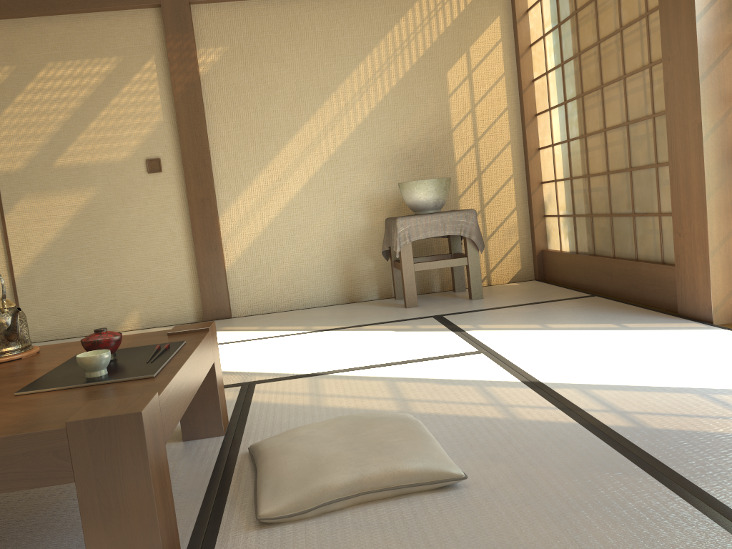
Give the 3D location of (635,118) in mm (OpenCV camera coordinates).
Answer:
(1435, -831, 3372)

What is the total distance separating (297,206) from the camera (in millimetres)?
4637

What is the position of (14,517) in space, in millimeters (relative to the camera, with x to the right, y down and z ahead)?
(-868, 601, 1566)

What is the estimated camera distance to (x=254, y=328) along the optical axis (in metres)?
4.01

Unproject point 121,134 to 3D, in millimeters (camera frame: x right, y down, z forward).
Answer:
(-1726, -990, 4468)

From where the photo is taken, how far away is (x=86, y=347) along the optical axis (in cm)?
159

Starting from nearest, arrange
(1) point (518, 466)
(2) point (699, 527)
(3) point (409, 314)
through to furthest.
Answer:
1. (2) point (699, 527)
2. (1) point (518, 466)
3. (3) point (409, 314)

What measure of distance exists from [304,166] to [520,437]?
326 centimetres

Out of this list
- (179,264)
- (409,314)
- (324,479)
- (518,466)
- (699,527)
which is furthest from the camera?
(179,264)

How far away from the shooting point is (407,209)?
4727mm

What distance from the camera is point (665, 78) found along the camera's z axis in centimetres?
292

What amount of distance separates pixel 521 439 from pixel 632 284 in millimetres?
2131

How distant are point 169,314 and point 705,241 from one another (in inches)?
137

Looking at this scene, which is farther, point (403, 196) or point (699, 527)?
point (403, 196)

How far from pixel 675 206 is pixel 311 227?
2.51 meters

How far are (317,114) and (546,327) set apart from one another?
7.93 feet

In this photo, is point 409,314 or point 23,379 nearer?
point 23,379

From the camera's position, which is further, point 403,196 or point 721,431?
point 403,196

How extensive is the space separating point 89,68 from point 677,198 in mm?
3826

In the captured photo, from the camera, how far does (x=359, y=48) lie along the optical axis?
4.59 metres

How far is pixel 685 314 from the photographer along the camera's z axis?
2979 mm

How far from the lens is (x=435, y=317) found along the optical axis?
12.0 ft

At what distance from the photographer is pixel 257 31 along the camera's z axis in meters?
4.50
